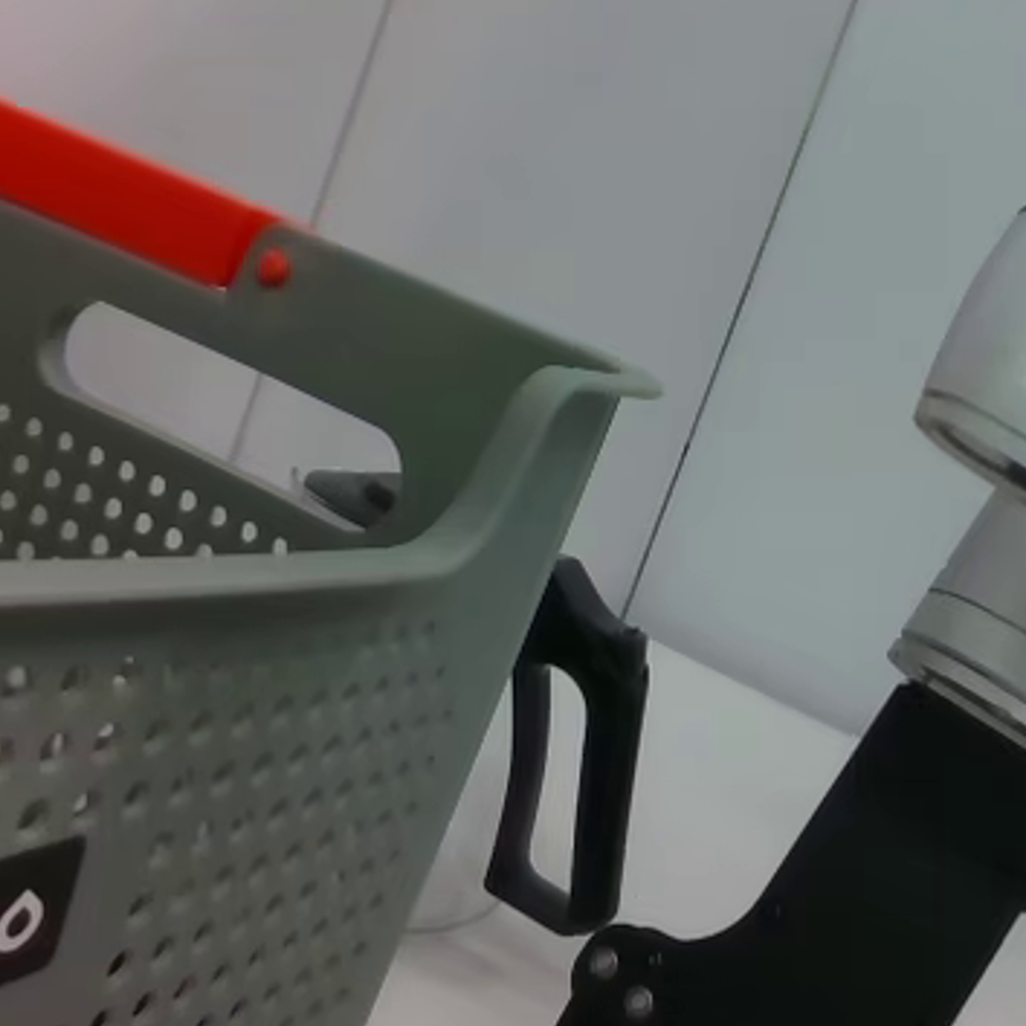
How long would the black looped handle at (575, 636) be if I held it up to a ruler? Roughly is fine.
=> 10 cm
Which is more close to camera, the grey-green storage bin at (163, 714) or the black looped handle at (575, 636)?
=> The grey-green storage bin
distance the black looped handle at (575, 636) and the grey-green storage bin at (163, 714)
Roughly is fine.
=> 26 cm
